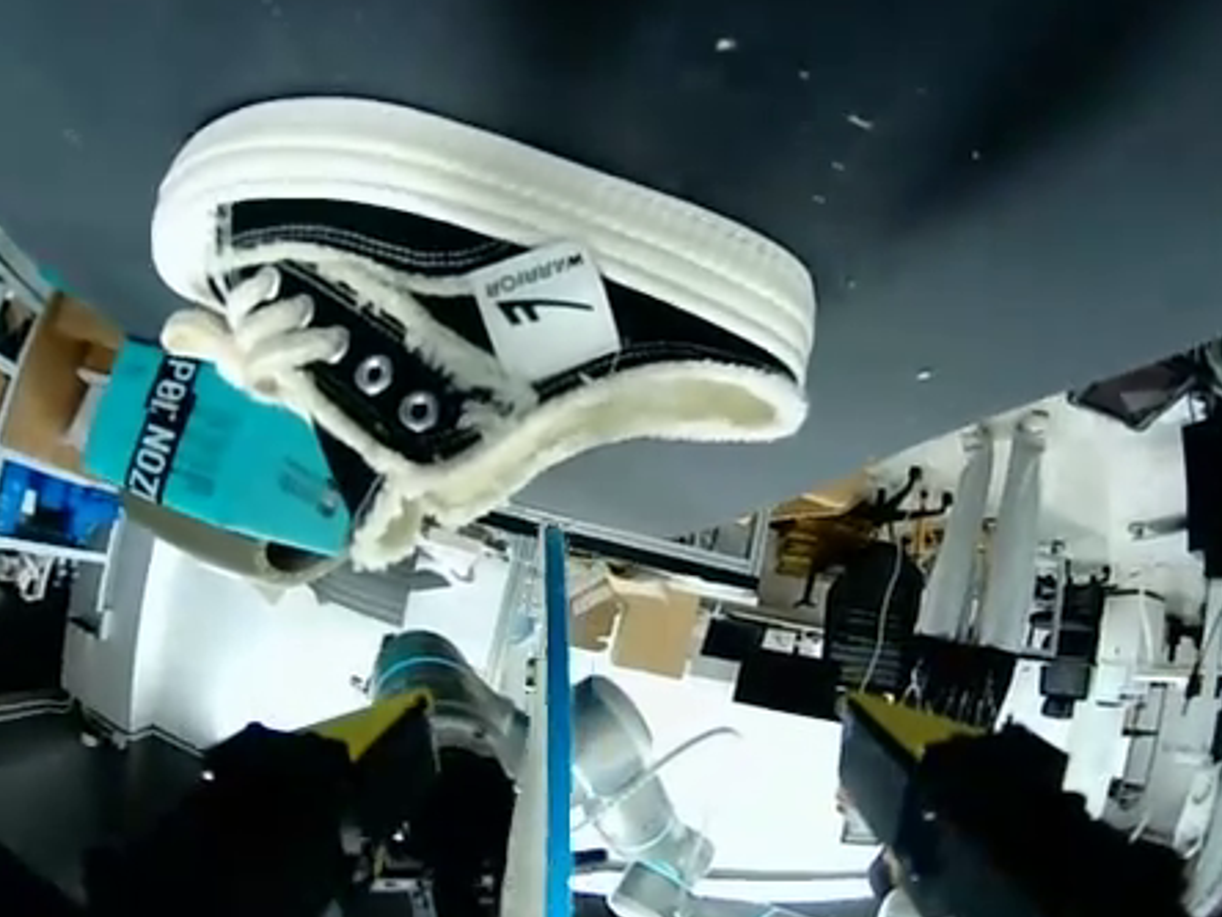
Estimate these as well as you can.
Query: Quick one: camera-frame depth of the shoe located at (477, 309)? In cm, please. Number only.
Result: 15.3
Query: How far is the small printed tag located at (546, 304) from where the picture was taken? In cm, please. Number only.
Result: 15.1
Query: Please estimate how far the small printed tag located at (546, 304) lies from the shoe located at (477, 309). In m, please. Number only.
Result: 0.020
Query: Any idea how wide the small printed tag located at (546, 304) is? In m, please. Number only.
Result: 0.034
